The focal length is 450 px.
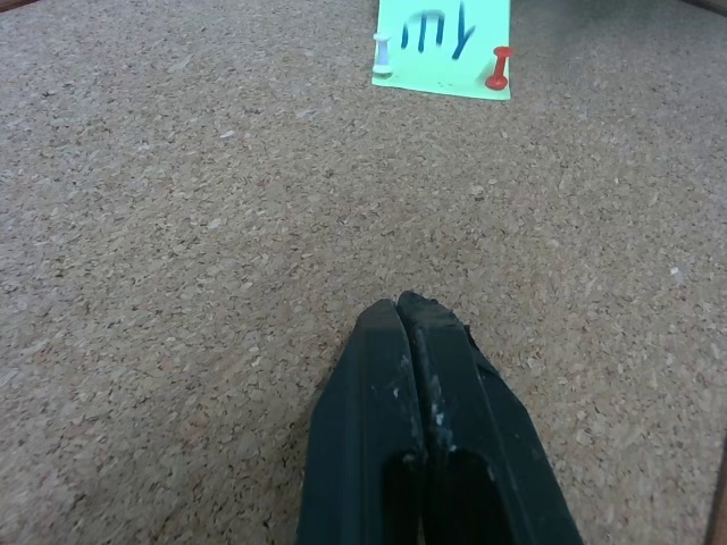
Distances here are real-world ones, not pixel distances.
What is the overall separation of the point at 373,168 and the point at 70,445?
0.327ft

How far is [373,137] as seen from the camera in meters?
0.142

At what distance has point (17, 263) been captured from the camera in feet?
0.348

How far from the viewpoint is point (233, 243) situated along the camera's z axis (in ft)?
0.376

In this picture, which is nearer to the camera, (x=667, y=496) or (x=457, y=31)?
(x=667, y=496)

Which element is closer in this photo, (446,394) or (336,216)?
(446,394)

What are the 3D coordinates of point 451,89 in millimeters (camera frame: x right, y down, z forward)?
(32, -67, 161)

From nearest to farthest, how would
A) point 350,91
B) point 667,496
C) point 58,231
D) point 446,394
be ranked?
point 446,394 < point 667,496 < point 58,231 < point 350,91

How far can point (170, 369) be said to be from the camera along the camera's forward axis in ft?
0.313

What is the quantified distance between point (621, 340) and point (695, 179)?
0.075m

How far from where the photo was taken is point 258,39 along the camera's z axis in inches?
6.58

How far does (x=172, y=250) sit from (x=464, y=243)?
0.246ft

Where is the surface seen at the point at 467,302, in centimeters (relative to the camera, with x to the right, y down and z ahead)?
(2.5, 0.6, 11.1)

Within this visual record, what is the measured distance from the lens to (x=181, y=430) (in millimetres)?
89

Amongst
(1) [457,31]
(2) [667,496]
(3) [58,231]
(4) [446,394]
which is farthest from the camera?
(1) [457,31]

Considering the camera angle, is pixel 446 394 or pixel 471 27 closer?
pixel 446 394

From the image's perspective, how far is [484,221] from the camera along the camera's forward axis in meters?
0.126

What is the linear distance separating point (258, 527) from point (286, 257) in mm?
60

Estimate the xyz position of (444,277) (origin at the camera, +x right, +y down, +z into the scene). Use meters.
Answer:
(0.021, 0.000, 0.114)

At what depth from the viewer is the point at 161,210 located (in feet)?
0.388

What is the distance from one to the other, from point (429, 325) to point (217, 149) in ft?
0.291

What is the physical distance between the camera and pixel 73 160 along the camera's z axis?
0.412 feet

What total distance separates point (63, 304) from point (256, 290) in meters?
0.043
